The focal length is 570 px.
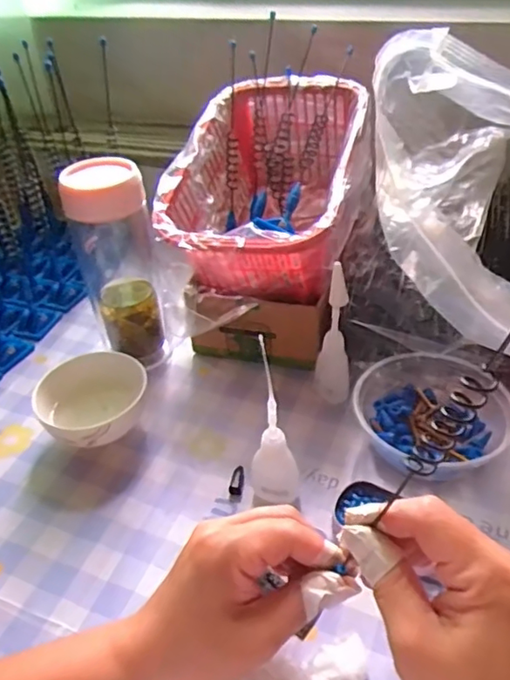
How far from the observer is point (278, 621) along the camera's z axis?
10.86 inches

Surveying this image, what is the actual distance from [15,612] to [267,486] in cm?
18.0

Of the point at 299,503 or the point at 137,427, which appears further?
the point at 137,427

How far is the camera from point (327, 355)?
0.47m

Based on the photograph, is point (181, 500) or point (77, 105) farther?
point (77, 105)

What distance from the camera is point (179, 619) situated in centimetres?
26.6

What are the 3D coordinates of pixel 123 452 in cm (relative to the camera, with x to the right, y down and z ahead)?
(-10.5, 8.9, 45.3)

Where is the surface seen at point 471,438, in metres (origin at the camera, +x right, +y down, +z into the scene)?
(0.164, 0.075, 0.431)

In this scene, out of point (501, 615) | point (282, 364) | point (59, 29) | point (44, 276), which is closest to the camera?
point (501, 615)

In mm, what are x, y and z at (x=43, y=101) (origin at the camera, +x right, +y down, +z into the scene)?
(-226, -254, 612)

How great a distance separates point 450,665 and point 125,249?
399 mm

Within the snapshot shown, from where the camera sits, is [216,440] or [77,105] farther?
[77,105]

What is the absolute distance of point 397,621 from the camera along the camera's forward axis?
240 mm

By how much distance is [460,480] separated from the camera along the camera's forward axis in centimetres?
41.4

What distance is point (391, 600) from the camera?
246 mm

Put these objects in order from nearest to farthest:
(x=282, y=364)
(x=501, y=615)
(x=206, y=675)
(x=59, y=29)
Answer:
1. (x=501, y=615)
2. (x=206, y=675)
3. (x=282, y=364)
4. (x=59, y=29)

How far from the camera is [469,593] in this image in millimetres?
227

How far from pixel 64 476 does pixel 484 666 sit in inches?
12.72

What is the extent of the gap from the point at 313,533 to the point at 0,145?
1.763ft

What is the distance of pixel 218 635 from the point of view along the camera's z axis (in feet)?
0.88

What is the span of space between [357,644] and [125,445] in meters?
0.23

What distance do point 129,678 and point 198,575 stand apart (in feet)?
0.19

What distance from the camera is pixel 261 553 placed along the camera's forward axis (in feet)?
0.92
